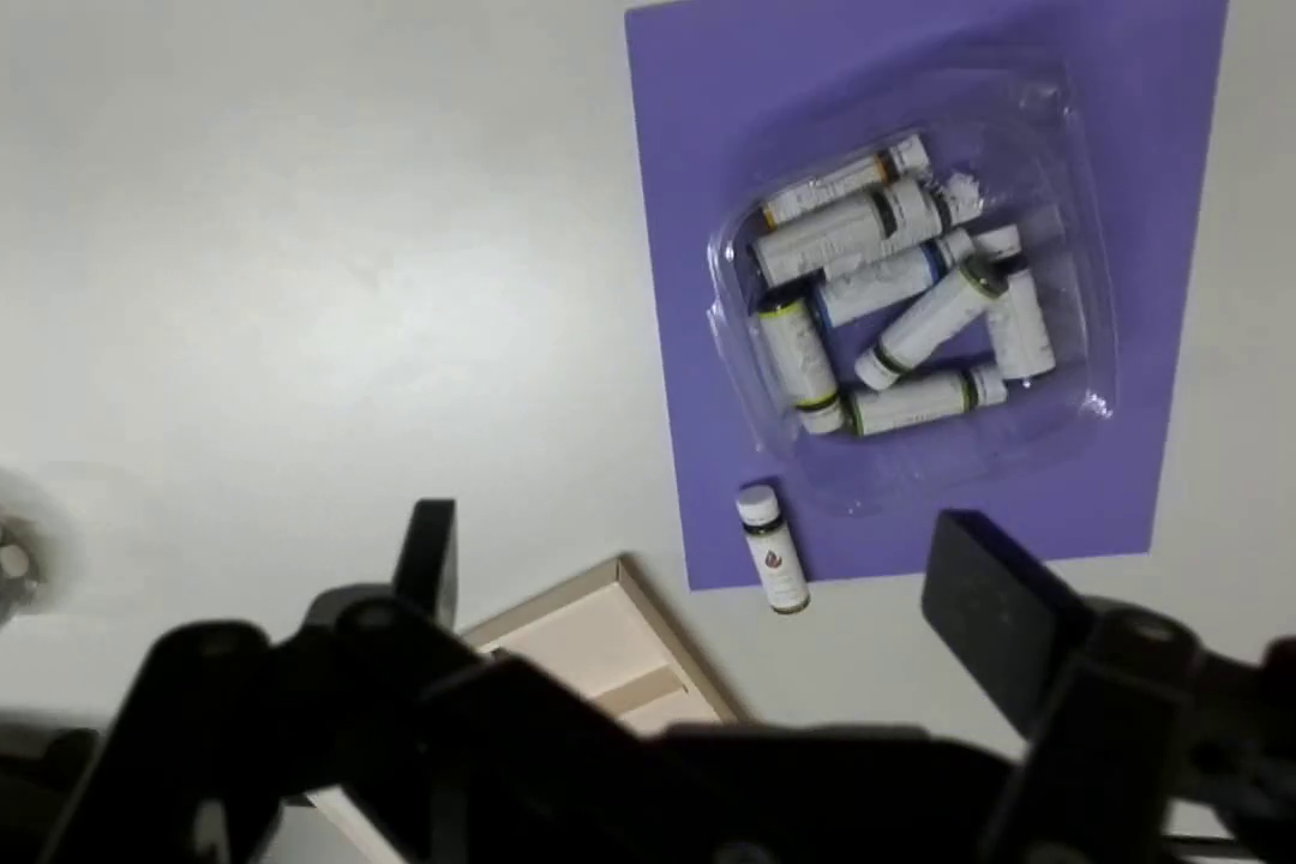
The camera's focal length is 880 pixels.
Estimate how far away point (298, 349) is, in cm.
50.1
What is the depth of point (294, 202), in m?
0.47
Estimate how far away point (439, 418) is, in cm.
51.0
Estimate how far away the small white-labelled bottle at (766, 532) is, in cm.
53.2
